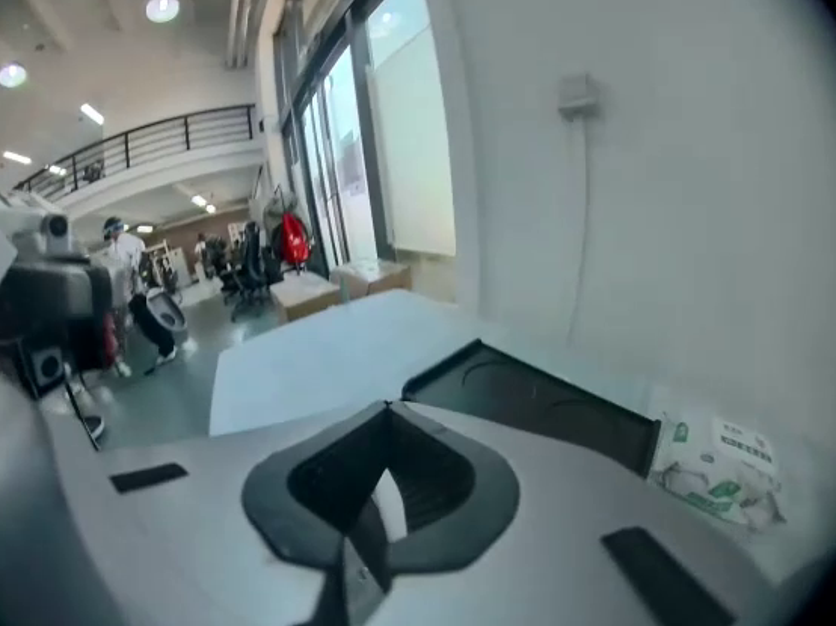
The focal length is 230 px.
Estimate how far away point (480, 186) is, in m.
0.60
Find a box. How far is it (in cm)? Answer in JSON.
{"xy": [304, 294], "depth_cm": 105.5}
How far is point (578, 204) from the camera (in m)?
0.41
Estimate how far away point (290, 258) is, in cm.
267.1
